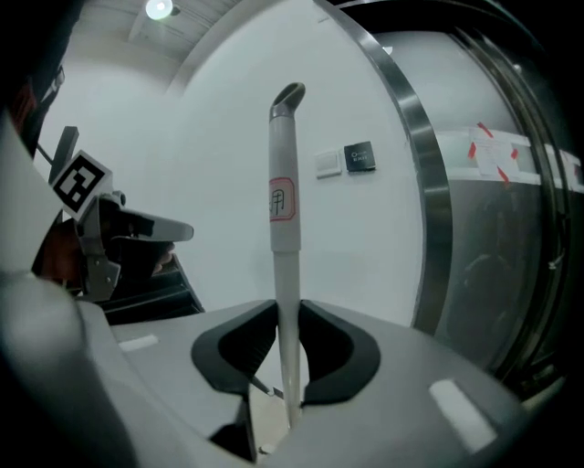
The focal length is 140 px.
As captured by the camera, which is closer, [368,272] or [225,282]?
[368,272]

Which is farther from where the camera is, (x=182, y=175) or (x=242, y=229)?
(x=182, y=175)

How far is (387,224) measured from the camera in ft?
1.163

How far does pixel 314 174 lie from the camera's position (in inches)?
18.13

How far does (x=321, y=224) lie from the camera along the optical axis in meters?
0.455

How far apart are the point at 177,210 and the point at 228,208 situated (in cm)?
87.9

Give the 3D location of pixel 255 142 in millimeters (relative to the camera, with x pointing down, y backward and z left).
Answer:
(-450, -593, 180)

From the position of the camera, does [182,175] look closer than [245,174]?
No

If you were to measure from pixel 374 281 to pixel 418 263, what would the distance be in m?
0.140

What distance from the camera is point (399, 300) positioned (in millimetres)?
333

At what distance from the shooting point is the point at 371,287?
377mm

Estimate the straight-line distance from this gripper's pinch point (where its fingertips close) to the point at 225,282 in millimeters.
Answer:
766

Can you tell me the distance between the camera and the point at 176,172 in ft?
3.803

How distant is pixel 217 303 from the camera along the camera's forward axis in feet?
2.628

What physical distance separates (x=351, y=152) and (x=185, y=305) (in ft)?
5.128

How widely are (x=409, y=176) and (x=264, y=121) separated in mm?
665

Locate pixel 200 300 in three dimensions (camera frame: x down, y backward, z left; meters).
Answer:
(0.543, -0.947, 0.749)

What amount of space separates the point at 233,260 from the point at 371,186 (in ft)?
2.270

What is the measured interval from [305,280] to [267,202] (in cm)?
34.3

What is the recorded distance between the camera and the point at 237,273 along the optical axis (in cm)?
67.2

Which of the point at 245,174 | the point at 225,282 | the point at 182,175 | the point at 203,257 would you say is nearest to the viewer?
the point at 245,174

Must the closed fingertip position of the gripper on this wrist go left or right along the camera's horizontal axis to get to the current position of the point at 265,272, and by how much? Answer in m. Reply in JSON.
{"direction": "left", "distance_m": 0.108}

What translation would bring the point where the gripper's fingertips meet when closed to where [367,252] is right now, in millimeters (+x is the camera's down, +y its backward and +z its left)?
(4, -279, -235)

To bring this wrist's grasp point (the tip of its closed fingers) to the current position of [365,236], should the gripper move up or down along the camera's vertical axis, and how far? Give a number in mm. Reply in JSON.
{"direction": "up", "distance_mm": 46}

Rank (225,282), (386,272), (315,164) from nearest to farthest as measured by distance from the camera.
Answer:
(386,272), (315,164), (225,282)

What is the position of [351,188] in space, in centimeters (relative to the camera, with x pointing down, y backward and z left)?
(-14.2, -40.2, -18.8)

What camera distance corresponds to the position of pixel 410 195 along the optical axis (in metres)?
0.317
